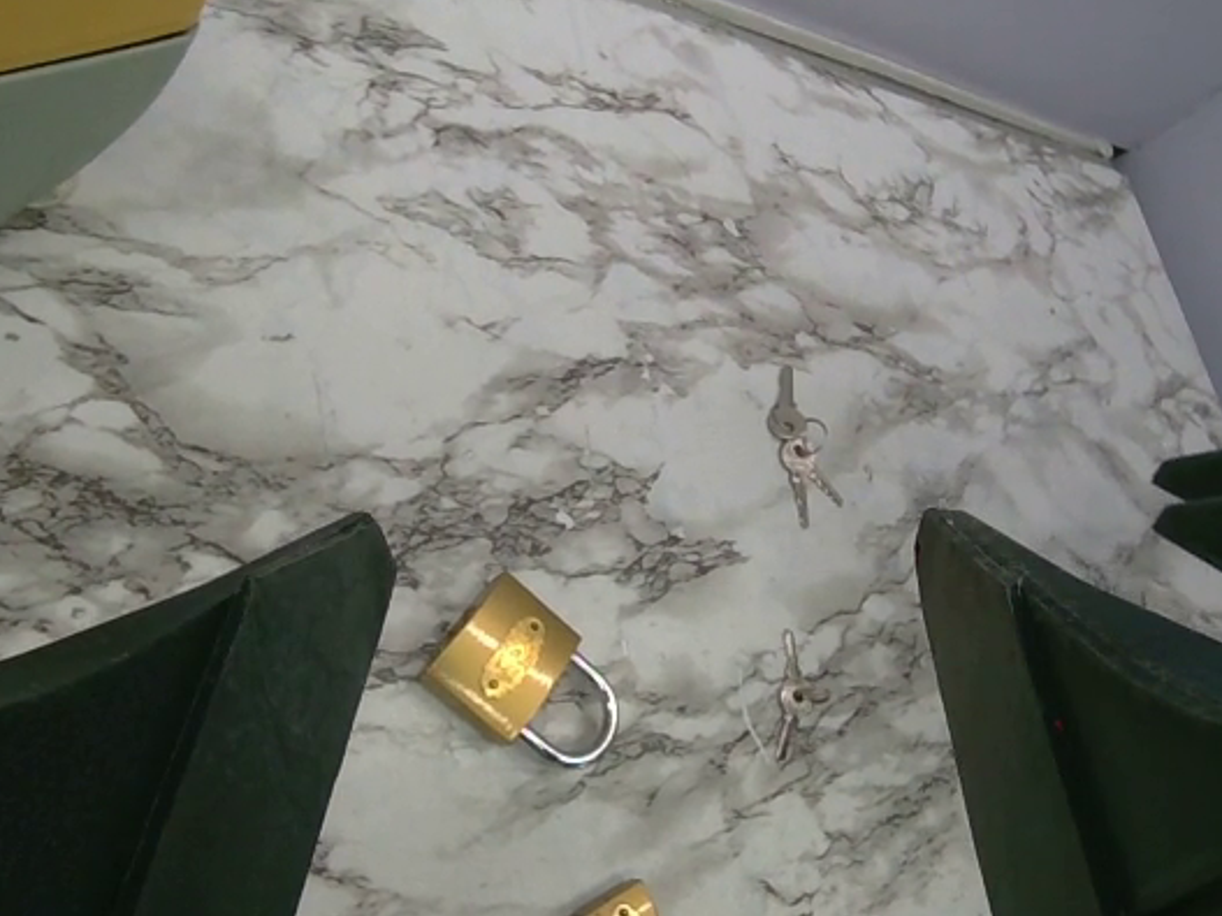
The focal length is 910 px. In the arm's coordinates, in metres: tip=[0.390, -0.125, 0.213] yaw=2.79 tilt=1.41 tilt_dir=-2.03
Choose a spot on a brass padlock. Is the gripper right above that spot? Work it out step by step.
Brass padlock: pixel (504, 659)
Where the gripper would land: (335, 720)
Offset right in the image ≈ 0.049 m
Offset up in the image ≈ 0.023 m
Image right, in the arm's axes = (cos(yaw), sin(yaw)) = (cos(2.79), sin(2.79)) = (-0.939, 0.344)
Image up, in the arm's axes = (-sin(yaw), cos(yaw)) = (-0.344, -0.939)
Move = offset right × image right + offset up × image up = 0.049 × (-0.939, 0.344) + 0.023 × (-0.344, -0.939) = (-0.054, -0.005) m
Target = tip + move = (0.390, -0.125) + (-0.054, -0.005) = (0.336, -0.130) m
Length of the move = √((-0.054)² + (-0.005)²) = 0.054 m
Lined up (within 0.02 m)? 0.054 ≥ 0.02, so no
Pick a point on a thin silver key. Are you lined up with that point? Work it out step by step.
Thin silver key: pixel (796, 458)
Where the gripper would land: (335, 720)
Offset right in the image ≈ 0.201 m
Offset up in the image ≈ 0.146 m
Image right, in the arm's axes = (cos(yaw), sin(yaw)) = (cos(2.79), sin(2.79)) = (-0.939, 0.344)
Image up, in the arm's axes = (-sin(yaw), cos(yaw)) = (-0.344, -0.939)
Move = offset right × image right + offset up × image up = 0.201 × (-0.939, 0.344) + 0.146 × (-0.344, -0.939) = (-0.239, -0.068) m
Target = tip + move = (0.390, -0.125) + (-0.239, -0.068) = (0.151, -0.193) m
Length of the move = √((-0.239)² + (-0.068)²) = 0.248 m
Lined up (within 0.02 m)? 0.248 ≥ 0.02, so no
